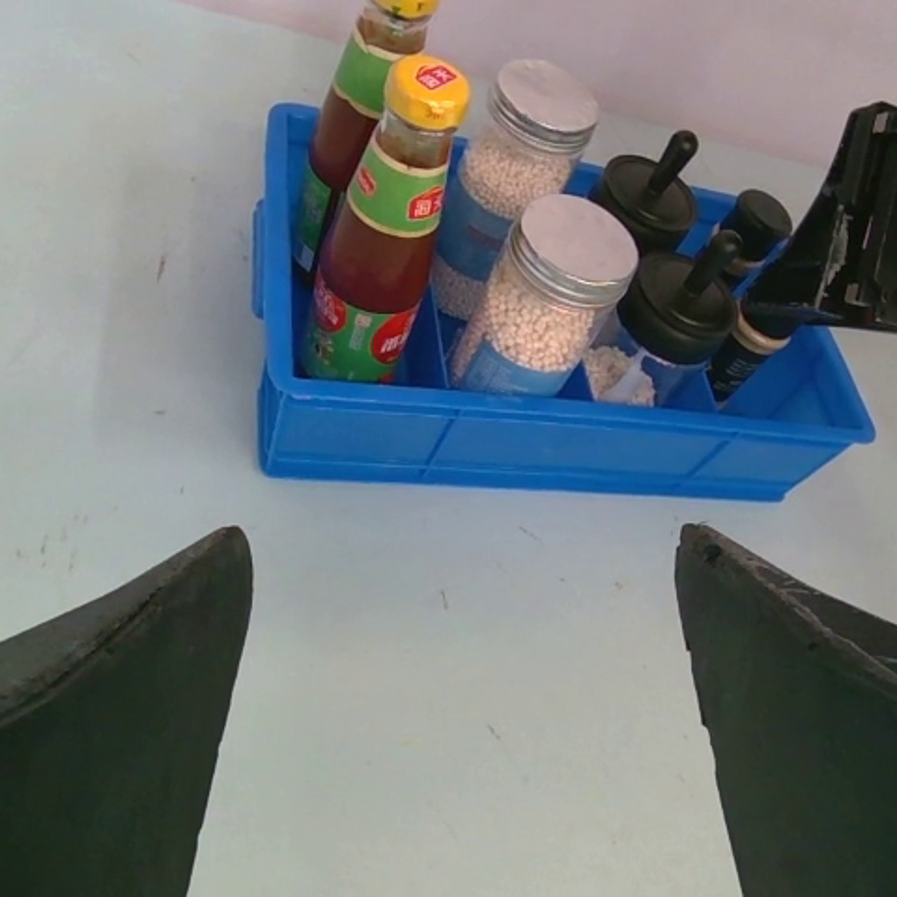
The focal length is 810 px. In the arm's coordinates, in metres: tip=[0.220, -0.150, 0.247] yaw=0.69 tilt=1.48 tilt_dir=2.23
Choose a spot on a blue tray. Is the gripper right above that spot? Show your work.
Blue tray: pixel (415, 430)
Going straight down, the gripper lands at: (275, 794)
Offset right in the picture ≈ 0.040 m
Offset up in the picture ≈ 0.160 m
Picture right, in the arm's axes = (cos(yaw), sin(yaw)) = (cos(0.69), sin(0.69)) = (0.771, 0.637)
Picture up, in the arm's axes = (-sin(yaw), cos(yaw)) = (-0.637, 0.771)
Move = offset right × picture right + offset up × picture up = 0.040 × (0.771, 0.637) + 0.160 × (-0.637, 0.771) = (-0.071, 0.149) m
Target = tip + move = (0.220, -0.150) + (-0.071, 0.149) = (0.149, -0.001) m
Distance to move = √((-0.071)² + 0.149²) = 0.165 m
Lined up (within 0.02 m)? 0.165 ≥ 0.02, so no
